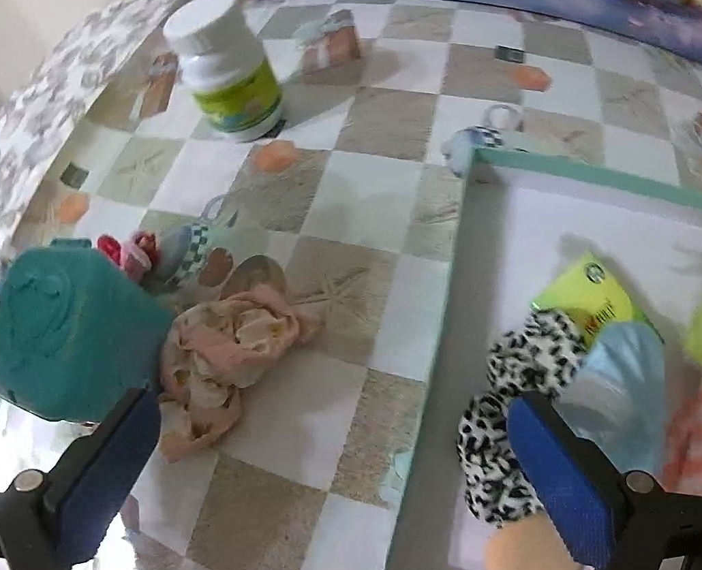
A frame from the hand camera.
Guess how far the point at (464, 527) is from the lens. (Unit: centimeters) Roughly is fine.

17 cm.

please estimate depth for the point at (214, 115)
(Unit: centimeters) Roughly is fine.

26 cm.

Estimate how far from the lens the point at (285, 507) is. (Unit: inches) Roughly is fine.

7 in.

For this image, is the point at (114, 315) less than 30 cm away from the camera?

Yes.

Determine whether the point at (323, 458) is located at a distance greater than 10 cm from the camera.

Yes.

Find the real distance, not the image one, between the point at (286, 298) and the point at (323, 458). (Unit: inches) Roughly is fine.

4 in.

